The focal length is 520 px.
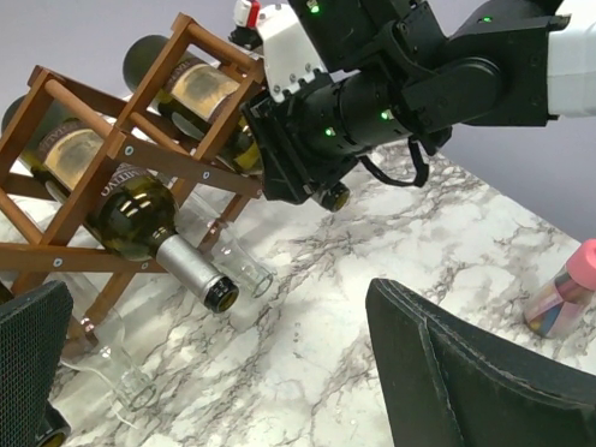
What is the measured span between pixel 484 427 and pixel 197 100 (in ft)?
1.561

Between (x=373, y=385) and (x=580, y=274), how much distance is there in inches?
8.80

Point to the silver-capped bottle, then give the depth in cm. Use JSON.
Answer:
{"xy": [143, 225], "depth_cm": 41.1}

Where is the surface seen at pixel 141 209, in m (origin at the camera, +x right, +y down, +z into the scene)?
(-0.128, -0.011, 0.413)

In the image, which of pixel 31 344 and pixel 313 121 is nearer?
pixel 31 344

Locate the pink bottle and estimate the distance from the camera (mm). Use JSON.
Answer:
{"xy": [576, 285], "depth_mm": 533}

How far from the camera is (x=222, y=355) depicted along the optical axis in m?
0.522

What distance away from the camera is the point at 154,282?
0.566 metres

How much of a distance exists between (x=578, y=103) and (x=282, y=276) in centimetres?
37.0

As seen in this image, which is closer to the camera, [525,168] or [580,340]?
[580,340]

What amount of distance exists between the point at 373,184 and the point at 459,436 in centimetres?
64.3

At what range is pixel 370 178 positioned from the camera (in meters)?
0.736

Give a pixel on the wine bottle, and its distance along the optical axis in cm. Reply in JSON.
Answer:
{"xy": [191, 84], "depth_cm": 52.1}

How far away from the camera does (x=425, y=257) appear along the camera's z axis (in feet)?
2.133

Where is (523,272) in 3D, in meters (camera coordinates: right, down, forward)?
(0.269, 0.059, 0.656)

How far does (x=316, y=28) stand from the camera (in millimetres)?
343

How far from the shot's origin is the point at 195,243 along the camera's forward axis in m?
0.511

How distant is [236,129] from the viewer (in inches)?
19.54

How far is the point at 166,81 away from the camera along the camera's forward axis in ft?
1.715
